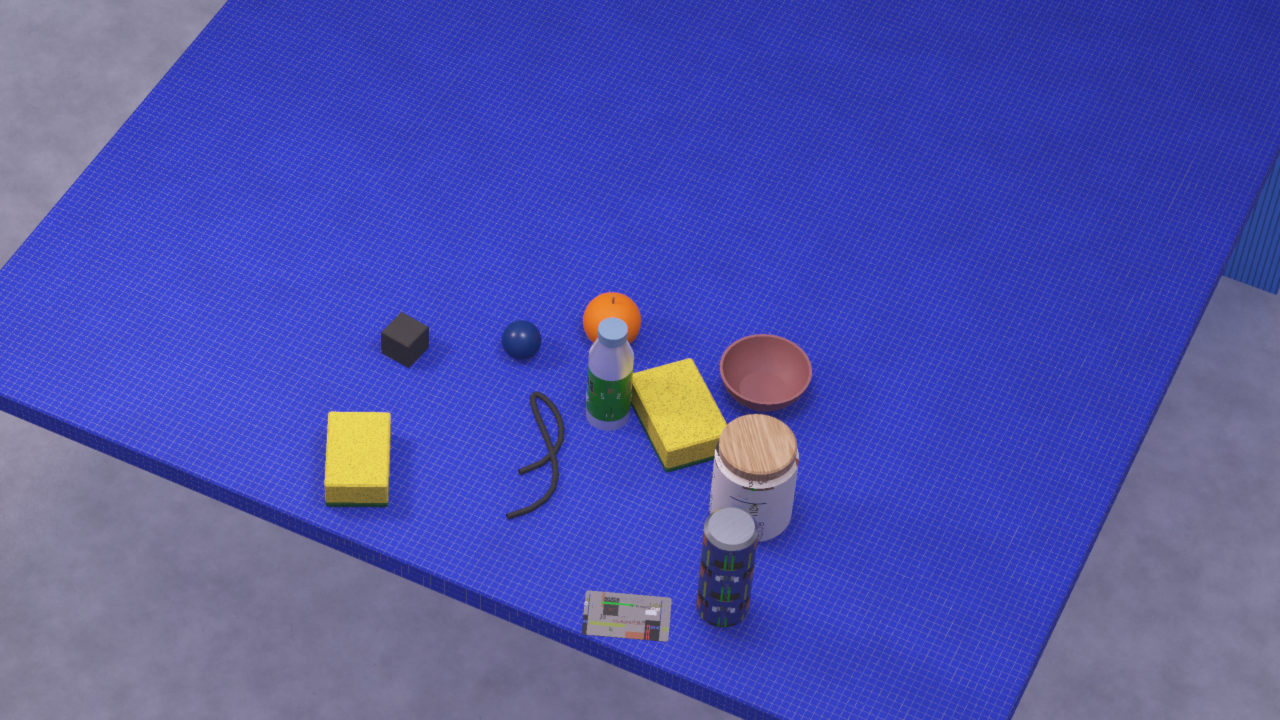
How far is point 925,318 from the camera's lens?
10.917 feet

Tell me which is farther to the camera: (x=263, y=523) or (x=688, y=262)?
(x=263, y=523)

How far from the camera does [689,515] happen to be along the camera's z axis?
123.45 inches

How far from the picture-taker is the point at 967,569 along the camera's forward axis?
310.7 centimetres

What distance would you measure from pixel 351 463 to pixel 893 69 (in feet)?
2.861

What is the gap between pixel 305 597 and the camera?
3816 mm

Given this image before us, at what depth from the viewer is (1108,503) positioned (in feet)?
10.407

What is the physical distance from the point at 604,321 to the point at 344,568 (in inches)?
33.61

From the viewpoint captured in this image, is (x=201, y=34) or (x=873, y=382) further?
(x=201, y=34)

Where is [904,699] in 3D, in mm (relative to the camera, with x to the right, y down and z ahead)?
(258, 332, 2999)

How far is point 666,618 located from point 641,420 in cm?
25.2

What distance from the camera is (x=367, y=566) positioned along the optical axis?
385.2 centimetres

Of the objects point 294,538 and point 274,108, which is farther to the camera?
point 294,538

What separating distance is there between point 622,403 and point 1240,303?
1.342 meters

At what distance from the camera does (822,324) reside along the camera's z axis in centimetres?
331.5

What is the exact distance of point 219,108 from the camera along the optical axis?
11.437 ft

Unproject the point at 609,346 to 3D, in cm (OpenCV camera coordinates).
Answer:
(-3.1, -1.4, 311.5)
